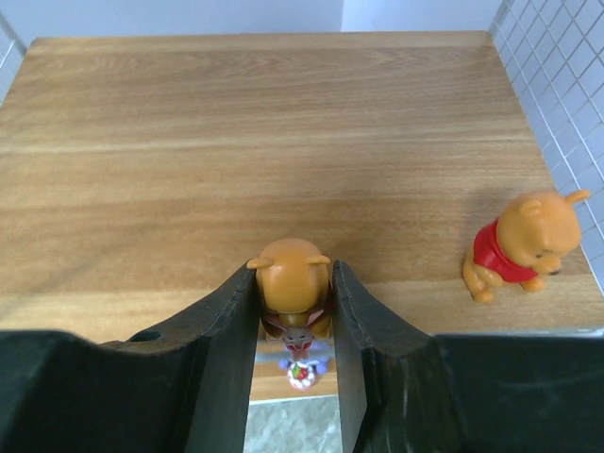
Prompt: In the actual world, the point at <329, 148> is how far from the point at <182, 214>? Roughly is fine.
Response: 3 in.

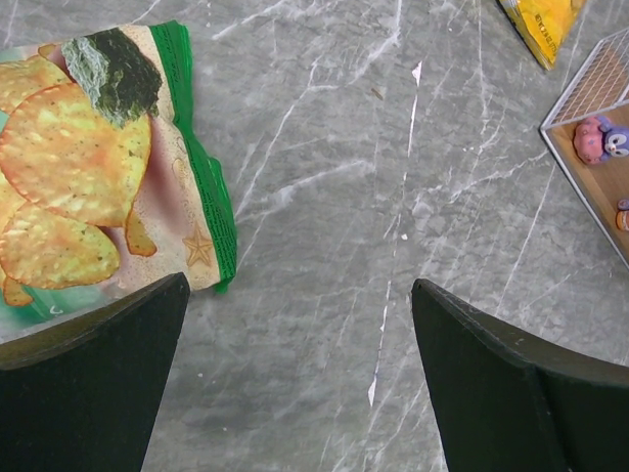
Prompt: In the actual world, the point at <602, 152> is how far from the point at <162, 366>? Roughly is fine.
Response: 20 in.

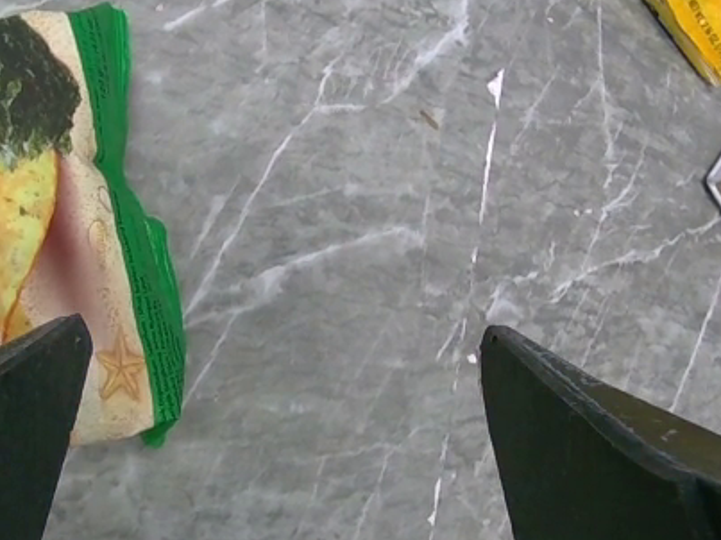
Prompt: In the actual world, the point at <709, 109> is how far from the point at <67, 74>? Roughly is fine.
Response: 18 in.

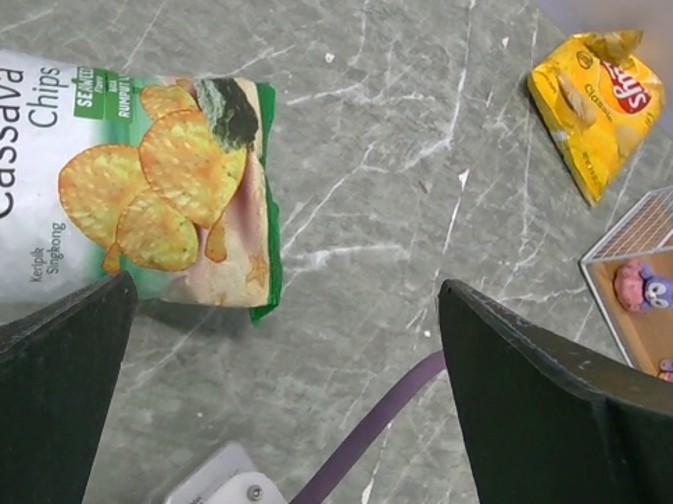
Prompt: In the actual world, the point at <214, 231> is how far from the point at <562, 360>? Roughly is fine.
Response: 9 in.

